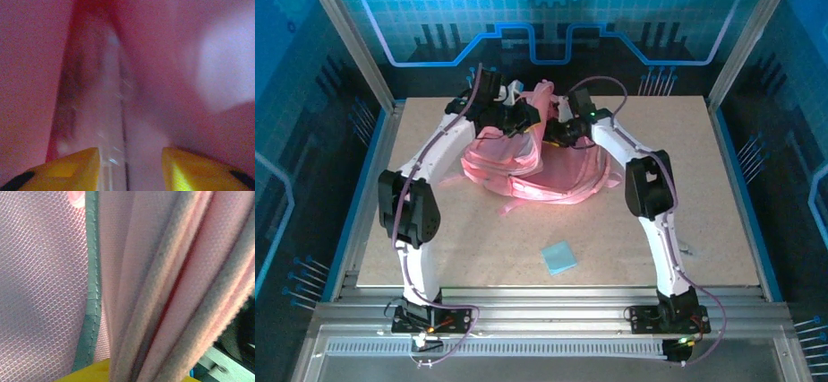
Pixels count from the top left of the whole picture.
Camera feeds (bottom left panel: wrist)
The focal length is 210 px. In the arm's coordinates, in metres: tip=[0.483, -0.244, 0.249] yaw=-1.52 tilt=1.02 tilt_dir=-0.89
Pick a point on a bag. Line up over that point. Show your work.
Bag: pixel (167, 274)
Where the gripper would land: (64, 353)
Gap right in the image ≈ -0.024 m, after correcting for the viewing angle (in raw pixels, the point is right of the landing spot)
Gap up in the image ≈ 0.037 m
Image right, in the arm's axes = (cos(yaw), sin(yaw)) = (cos(-1.52), sin(-1.52)) = (0.051, -0.999)
Image up, in the arm's axes = (-sin(yaw), cos(yaw)) = (0.999, 0.051)
Move = gap right · image right + gap up · image up = -0.024 · (0.051, -0.999) + 0.037 · (0.999, 0.051) = (0.036, 0.026) m
Goal = tip + move = (0.483, -0.244) + (0.036, 0.026) = (0.519, -0.218) m
Distance to move = √(0.036² + 0.026²) = 0.044 m
Already lined up (within 0.02 m)? 0.044 ≥ 0.02, so no
